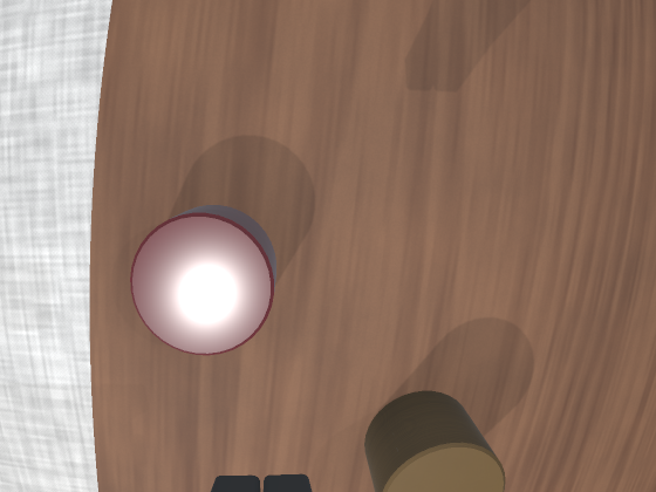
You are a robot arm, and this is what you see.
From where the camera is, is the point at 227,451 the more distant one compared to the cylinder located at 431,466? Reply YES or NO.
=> YES
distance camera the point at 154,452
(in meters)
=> 0.224 m
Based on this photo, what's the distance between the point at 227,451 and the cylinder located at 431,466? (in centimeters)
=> 10.0 cm
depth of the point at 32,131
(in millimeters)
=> 196 mm
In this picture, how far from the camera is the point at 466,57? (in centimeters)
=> 20.6 cm
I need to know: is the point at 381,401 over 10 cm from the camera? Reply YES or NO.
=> YES
